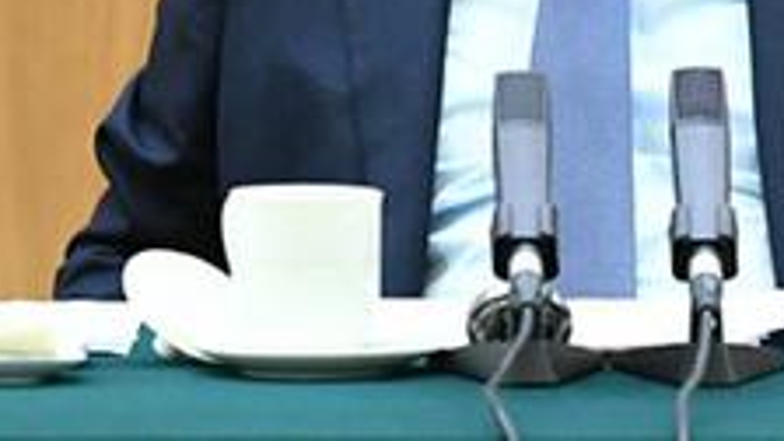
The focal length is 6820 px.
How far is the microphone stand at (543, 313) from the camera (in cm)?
411.3
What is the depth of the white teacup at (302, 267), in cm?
416.8
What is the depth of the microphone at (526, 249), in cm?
414.1
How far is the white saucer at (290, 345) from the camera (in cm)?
421.9
